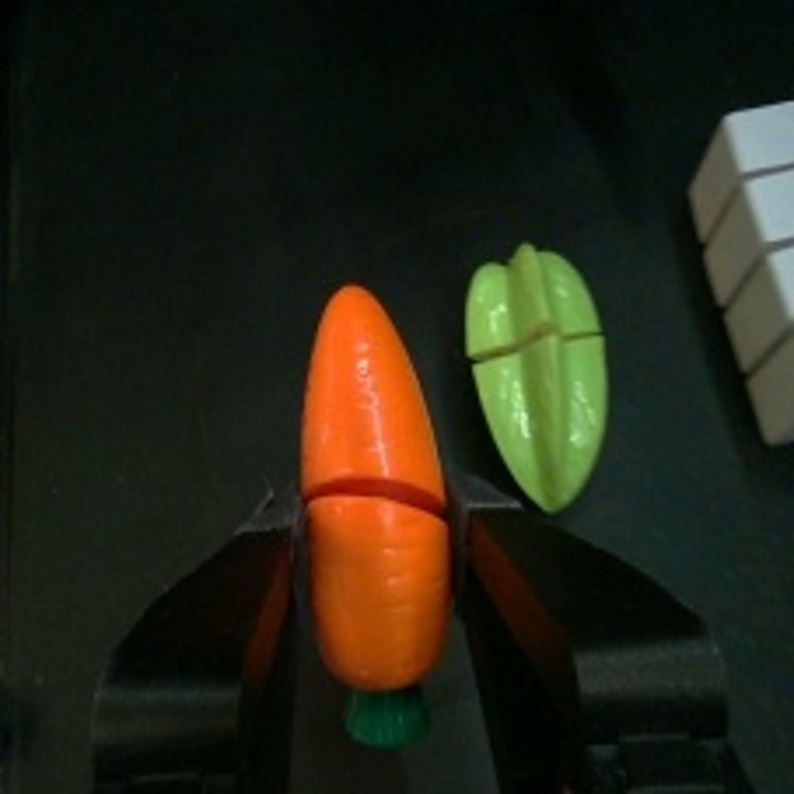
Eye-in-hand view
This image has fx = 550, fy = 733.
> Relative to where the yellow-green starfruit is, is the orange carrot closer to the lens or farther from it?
closer
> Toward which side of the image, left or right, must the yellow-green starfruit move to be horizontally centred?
left
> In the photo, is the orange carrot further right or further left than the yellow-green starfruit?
left
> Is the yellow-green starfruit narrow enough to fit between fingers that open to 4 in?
yes
